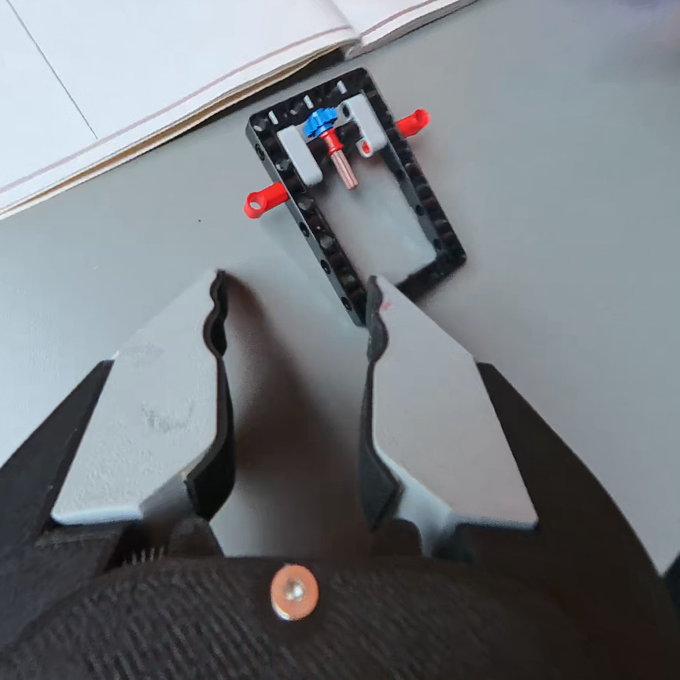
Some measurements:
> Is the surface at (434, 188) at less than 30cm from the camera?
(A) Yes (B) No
A
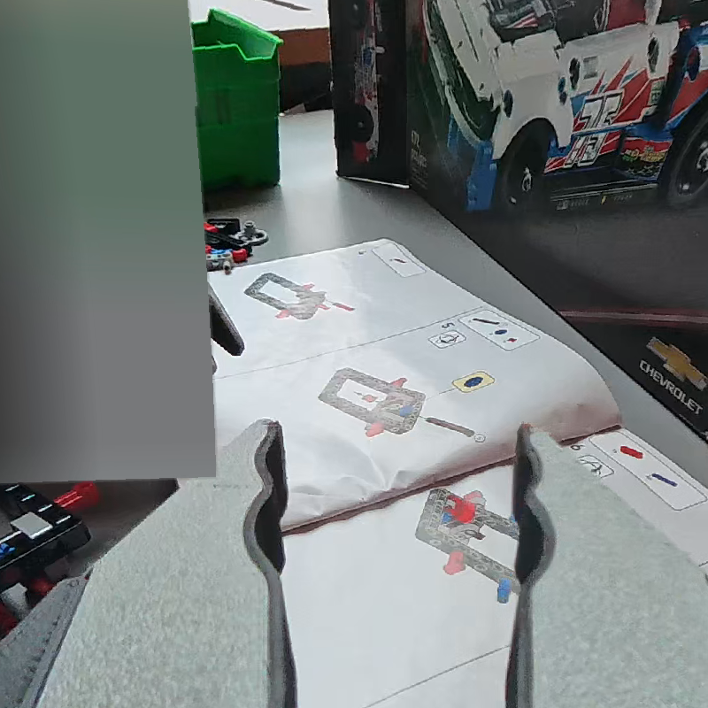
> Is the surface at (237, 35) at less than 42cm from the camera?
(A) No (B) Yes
A
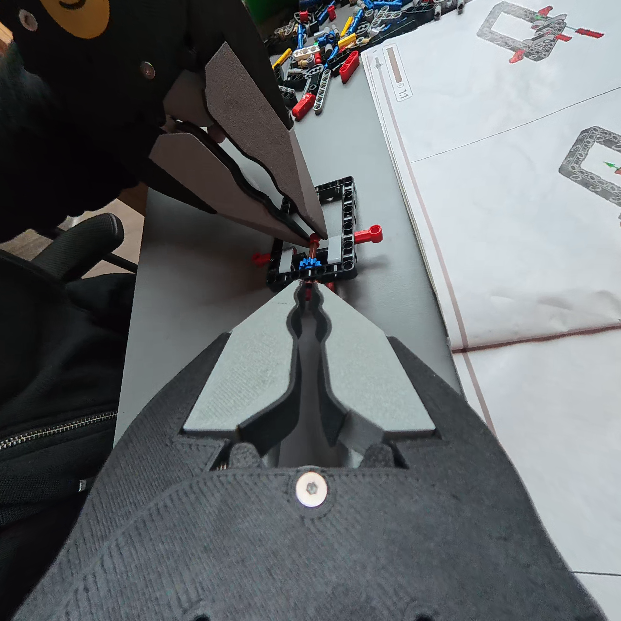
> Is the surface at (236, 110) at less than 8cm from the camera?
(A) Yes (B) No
B
